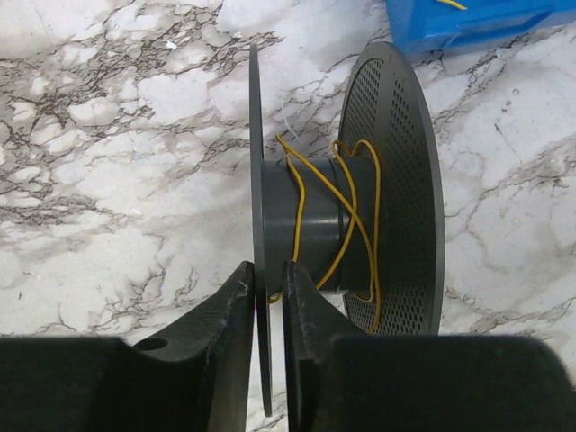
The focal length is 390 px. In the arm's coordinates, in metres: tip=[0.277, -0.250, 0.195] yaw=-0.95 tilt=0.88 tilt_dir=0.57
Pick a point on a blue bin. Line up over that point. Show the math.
Blue bin: pixel (431, 26)
Where the gripper would land: (266, 244)
Offset right in the image ≈ 0.116 m
Offset up in the image ≈ 0.157 m
Image right, in the arm's axes = (cos(yaw), sin(yaw)) = (cos(-0.95), sin(-0.95)) = (0.582, -0.813)
Image up, in the arm's axes = (-sin(yaw), cos(yaw)) = (0.813, 0.582)
Move = offset right * image right + offset up * image up = 0.116 * (0.582, -0.813) + 0.157 * (0.813, 0.582) = (0.195, -0.003) m
Goal = tip + move = (0.277, -0.250) + (0.195, -0.003) = (0.472, -0.253) m
Distance to move = sqrt(0.195^2 + (-0.003)^2) = 0.195 m
Lined up already (within 0.02 m)? 0.195 >= 0.02, so no
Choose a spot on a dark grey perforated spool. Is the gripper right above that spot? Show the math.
Dark grey perforated spool: pixel (386, 117)
Where the gripper would land: (266, 244)
Offset right in the image ≈ 0.057 m
Offset up in the image ≈ 0.070 m
Image right, in the arm's axes = (cos(yaw), sin(yaw)) = (cos(-0.95), sin(-0.95)) = (0.582, -0.813)
Image up, in the arm's axes = (-sin(yaw), cos(yaw)) = (0.813, 0.582)
Move = offset right * image right + offset up * image up = 0.057 * (0.582, -0.813) + 0.070 * (0.813, 0.582) = (0.090, -0.006) m
Goal = tip + move = (0.277, -0.250) + (0.090, -0.006) = (0.367, -0.256) m
Distance to move = sqrt(0.090^2 + (-0.006)^2) = 0.090 m
Lined up (within 0.02 m)? 0.090 >= 0.02, so no
